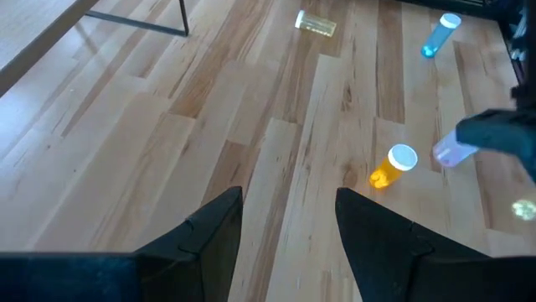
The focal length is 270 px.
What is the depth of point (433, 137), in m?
0.355
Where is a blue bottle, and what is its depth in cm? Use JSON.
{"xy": [450, 21], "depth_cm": 38.5}
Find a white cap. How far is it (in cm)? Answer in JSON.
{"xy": [403, 156], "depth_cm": 26.3}
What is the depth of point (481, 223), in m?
0.300
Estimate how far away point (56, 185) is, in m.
0.283
